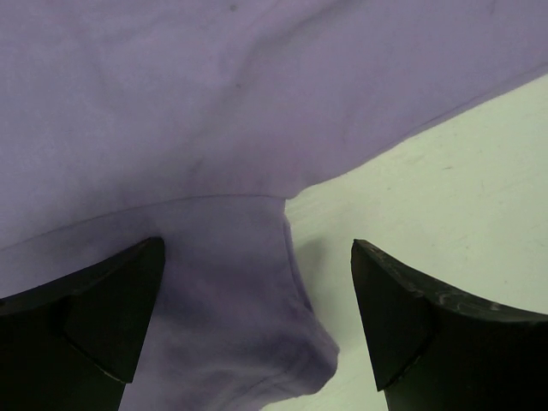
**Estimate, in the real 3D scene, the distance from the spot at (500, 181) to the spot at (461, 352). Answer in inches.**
7.1

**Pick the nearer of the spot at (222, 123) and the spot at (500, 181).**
spot at (222, 123)

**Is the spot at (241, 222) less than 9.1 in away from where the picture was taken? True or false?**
true

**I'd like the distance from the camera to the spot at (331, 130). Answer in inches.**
6.3

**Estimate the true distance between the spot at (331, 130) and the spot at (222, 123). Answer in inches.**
2.1

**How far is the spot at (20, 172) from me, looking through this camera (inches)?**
4.9

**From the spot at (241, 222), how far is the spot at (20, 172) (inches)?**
3.5

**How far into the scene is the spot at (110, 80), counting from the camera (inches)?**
5.0

